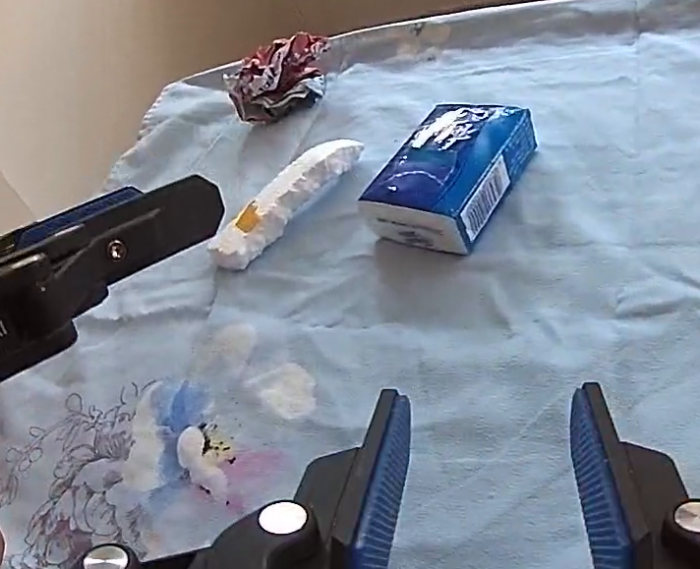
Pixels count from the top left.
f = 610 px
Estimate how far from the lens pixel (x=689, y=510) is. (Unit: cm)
Along the camera's viewing axis, pixel (x=689, y=510) is 7.1 cm out.

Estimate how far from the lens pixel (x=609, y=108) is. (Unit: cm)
Along the camera's viewing axis, pixel (x=609, y=108) is 26.9 cm out.

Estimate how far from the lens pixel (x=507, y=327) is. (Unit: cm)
Along the camera's viewing axis, pixel (x=507, y=327) is 21.5 cm out.

